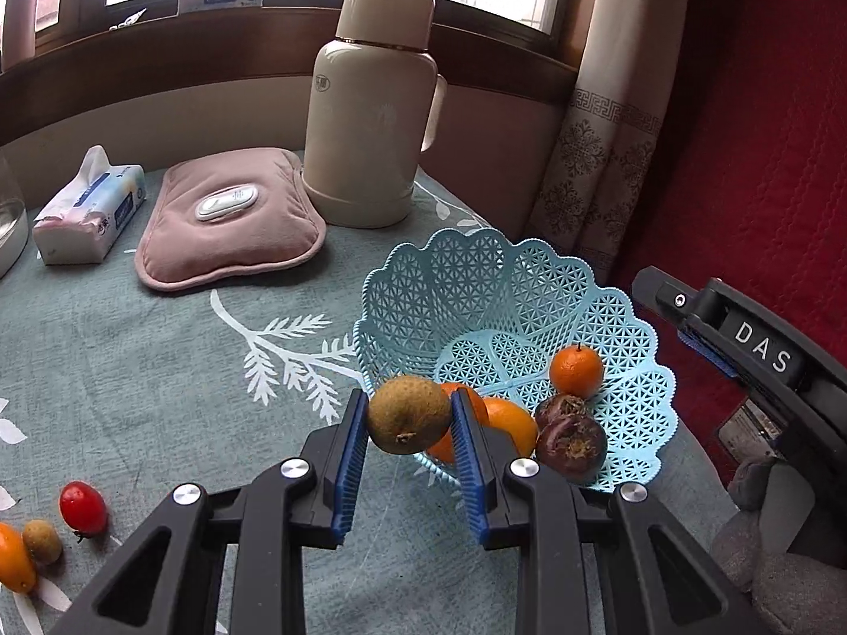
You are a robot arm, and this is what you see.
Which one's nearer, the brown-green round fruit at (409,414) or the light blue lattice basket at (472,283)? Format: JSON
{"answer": "brown-green round fruit"}

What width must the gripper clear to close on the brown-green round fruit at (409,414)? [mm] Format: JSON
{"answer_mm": 27}

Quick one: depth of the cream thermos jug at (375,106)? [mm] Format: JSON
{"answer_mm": 286}

